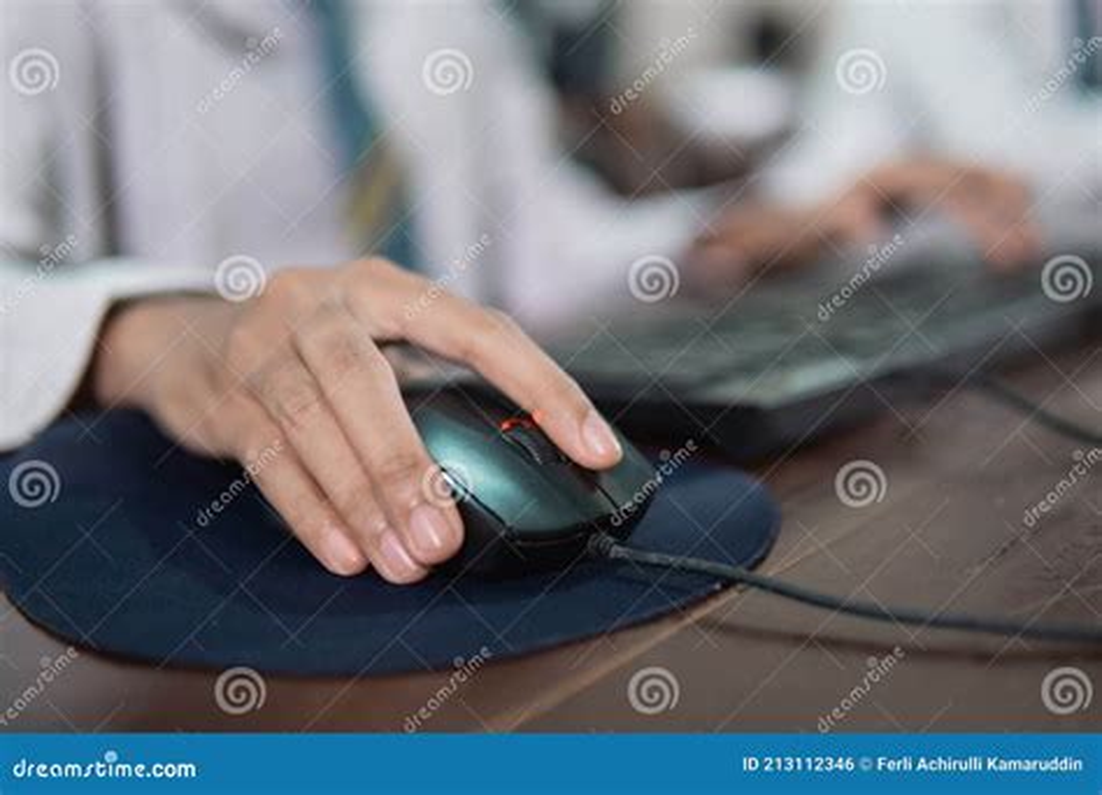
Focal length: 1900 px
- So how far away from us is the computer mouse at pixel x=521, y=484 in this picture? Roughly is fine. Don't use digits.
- Fifty-five centimetres.
